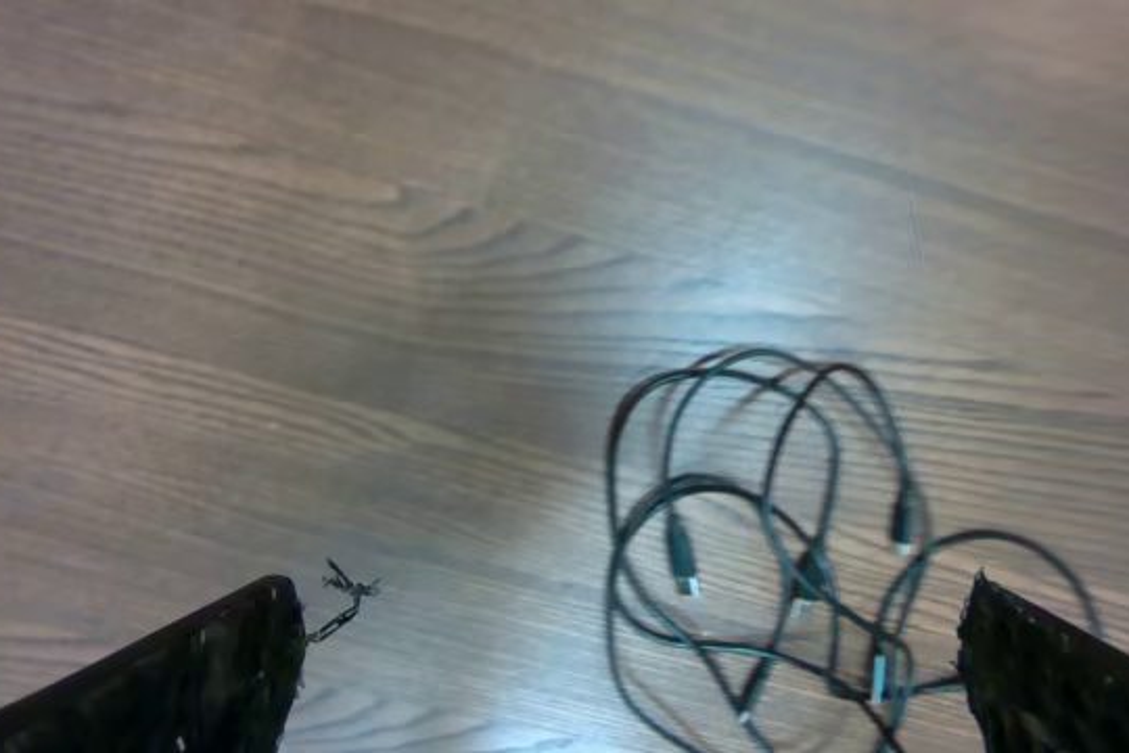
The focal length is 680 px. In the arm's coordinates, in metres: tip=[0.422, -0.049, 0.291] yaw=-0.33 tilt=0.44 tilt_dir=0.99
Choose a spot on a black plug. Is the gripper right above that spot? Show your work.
Black plug: pixel (678, 540)
Going straight down, the gripper lands at: (580, 418)
Offset right in the picture ≈ 0.057 m
Offset up in the picture ≈ -0.071 m
Picture right, in the arm's axes = (cos(yaw), sin(yaw)) = (cos(-0.33), sin(-0.33)) = (0.946, -0.324)
Picture up, in the arm's axes = (-sin(yaw), cos(yaw)) = (0.324, 0.946)
Move = offset right × picture right + offset up × picture up = 0.057 × (0.946, -0.324) + (-0.071) × (0.324, 0.946) = (0.031, -0.086) m
Target = tip + move = (0.422, -0.049) + (0.031, -0.086) = (0.453, -0.135) m
Length of the move = √(0.031² + (-0.086)²) = 0.091 m
Lined up (within 0.02 m)? 0.091 ≥ 0.02, so no
